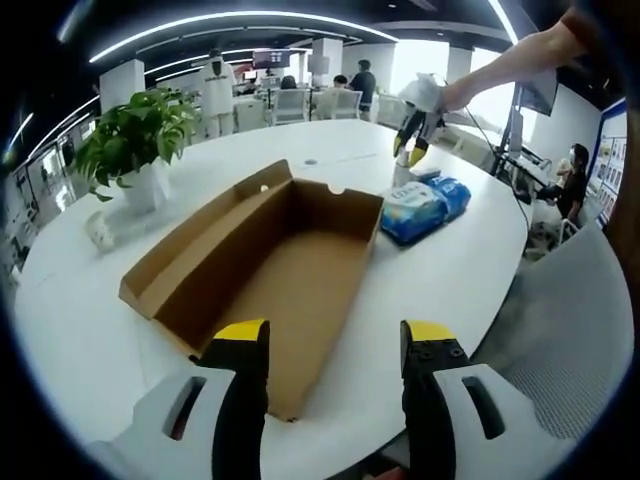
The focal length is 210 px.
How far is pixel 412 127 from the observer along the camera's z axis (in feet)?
1.279

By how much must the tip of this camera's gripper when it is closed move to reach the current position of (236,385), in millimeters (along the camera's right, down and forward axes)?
(-30, 3, -70)

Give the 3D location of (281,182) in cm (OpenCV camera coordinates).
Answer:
(-8.2, -8.6, 35.4)

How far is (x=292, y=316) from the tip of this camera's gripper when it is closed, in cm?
14.0

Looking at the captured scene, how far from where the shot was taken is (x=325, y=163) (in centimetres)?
61.3

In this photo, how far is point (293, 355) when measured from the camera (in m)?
0.206

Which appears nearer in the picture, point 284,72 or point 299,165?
point 299,165

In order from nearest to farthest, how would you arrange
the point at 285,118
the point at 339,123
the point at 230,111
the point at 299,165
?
the point at 299,165 → the point at 339,123 → the point at 230,111 → the point at 285,118

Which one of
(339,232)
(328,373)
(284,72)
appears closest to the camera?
(328,373)

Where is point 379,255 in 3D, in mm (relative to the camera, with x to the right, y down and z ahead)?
(82, 38, 337)

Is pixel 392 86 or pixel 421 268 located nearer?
pixel 421 268

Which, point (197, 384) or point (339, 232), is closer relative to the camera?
point (197, 384)

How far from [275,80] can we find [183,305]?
144.55 inches

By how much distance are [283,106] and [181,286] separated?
3.052 m

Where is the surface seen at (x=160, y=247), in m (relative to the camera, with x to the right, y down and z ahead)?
(-0.267, 0.025, 0.258)

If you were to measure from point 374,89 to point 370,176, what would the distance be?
3259 millimetres

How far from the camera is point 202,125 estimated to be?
2227 millimetres

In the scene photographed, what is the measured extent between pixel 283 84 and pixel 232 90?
742mm

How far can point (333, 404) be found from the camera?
16.7 cm

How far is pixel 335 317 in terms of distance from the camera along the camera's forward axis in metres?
0.248

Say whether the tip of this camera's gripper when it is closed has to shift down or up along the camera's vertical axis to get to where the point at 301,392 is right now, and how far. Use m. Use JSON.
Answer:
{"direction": "down", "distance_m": 0.115}

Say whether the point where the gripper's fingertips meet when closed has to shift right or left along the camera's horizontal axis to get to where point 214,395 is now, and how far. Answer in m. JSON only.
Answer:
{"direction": "left", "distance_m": 0.034}

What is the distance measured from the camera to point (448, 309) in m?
0.257

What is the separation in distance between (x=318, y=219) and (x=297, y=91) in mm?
2882

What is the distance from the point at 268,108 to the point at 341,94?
1152mm

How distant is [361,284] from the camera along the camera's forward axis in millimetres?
292

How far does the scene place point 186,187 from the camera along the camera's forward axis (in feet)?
1.611
